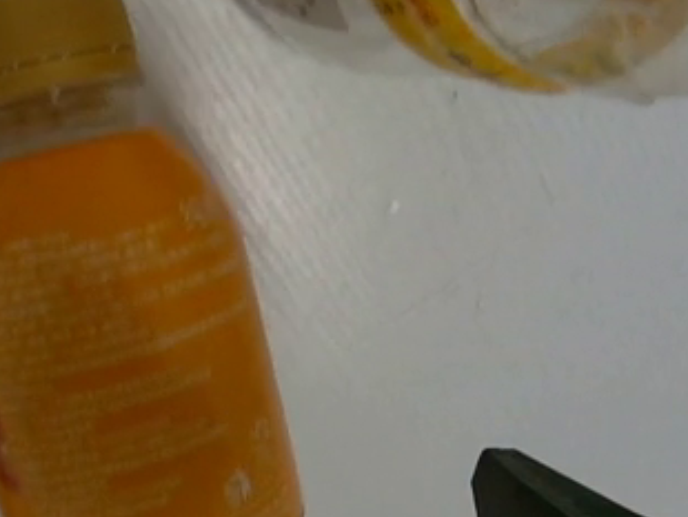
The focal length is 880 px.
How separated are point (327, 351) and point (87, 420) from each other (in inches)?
3.87

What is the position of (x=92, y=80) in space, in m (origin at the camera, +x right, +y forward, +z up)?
(-0.046, 0.158, 0.032)

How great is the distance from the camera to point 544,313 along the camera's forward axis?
26.4 cm

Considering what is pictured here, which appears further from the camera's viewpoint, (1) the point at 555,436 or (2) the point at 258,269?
(1) the point at 555,436

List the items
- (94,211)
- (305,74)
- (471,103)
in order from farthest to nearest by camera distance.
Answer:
(471,103) → (305,74) → (94,211)

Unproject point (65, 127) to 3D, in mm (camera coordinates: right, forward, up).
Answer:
(-50, 154, 24)

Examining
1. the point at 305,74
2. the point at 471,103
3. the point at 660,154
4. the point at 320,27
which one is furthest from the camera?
the point at 660,154

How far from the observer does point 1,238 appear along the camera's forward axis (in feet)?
0.48

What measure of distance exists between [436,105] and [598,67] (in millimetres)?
100

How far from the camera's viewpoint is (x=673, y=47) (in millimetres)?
118

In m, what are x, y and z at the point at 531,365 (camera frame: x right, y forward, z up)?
(0.055, 0.268, -0.032)

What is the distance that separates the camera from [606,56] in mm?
125

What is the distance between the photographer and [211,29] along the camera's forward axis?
0.20m

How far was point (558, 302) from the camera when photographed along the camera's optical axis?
0.26 meters

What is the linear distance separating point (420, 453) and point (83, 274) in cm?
14.5

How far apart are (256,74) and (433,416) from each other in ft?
0.38

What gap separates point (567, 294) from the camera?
0.27m

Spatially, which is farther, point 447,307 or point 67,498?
point 447,307

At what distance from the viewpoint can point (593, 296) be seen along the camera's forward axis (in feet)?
0.88

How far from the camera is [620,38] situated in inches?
4.77

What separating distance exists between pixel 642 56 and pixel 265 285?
0.12 m

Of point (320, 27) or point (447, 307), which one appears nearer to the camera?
point (320, 27)

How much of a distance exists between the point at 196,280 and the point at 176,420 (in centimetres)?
2.6
